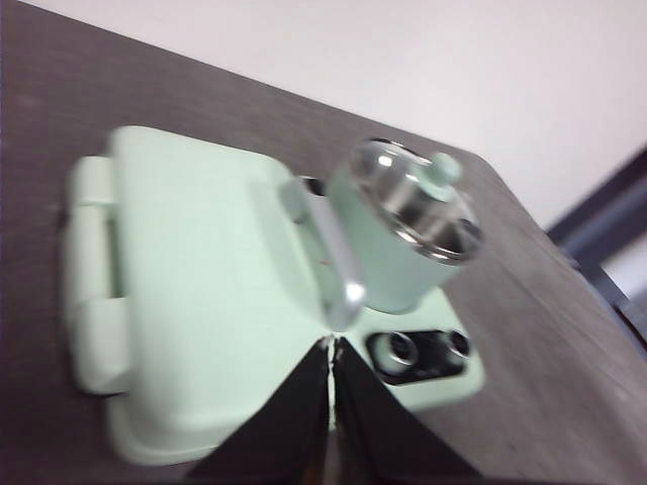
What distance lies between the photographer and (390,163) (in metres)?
0.47

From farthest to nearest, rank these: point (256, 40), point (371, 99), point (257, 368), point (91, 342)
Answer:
point (371, 99) → point (256, 40) → point (257, 368) → point (91, 342)

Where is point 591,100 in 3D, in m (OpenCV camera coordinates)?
(0.640, -0.350, 1.132)

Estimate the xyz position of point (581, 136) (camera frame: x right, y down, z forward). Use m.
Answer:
(0.673, -0.285, 1.240)

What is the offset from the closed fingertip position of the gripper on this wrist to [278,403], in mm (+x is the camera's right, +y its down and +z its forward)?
(-11, 1, -36)

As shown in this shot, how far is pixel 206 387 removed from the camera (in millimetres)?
258

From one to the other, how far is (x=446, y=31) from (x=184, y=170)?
0.64 m

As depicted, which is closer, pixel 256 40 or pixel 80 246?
pixel 80 246

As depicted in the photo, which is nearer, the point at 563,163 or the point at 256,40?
the point at 256,40

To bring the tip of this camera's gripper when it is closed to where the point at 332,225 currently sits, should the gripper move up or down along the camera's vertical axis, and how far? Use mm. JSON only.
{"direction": "up", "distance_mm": 43}

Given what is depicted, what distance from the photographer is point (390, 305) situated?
430 millimetres

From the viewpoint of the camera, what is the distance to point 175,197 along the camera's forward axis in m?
0.34

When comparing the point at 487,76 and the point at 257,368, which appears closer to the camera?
the point at 257,368

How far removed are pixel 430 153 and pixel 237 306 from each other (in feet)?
2.47

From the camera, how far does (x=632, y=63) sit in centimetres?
106.9

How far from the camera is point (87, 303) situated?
26.8 centimetres

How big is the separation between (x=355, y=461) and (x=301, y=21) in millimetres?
725

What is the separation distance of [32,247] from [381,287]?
0.926 feet

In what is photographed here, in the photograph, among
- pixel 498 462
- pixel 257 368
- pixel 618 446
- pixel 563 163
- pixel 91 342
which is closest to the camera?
pixel 91 342

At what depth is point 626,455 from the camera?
0.61 m

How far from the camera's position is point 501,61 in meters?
0.92

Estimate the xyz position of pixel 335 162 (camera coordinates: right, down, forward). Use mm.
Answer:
(6, -125, 709)

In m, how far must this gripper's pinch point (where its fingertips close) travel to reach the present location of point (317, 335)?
0.21

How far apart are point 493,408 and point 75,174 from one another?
1.571ft

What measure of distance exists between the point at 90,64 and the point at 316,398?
1.903 feet

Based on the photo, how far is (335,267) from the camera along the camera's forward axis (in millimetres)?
336

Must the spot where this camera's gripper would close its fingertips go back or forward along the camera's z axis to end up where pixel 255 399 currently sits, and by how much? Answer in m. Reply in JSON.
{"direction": "forward", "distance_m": 0.146}
